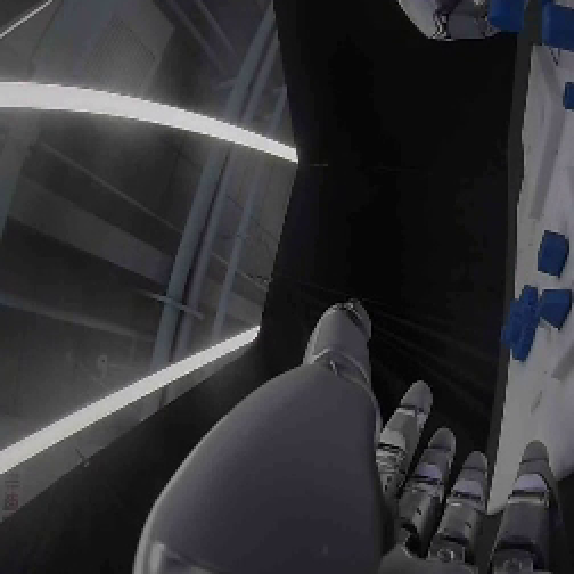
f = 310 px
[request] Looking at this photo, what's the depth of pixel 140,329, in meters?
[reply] About 2.334 m.
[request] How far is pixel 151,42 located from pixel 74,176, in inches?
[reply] About 46.8 in.
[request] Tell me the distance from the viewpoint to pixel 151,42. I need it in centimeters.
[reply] About 231.1 cm.
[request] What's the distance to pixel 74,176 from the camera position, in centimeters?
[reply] About 187.6 cm.
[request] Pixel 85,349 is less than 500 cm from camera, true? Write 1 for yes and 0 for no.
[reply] 1
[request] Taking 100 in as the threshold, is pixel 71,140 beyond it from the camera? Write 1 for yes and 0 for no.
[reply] 0
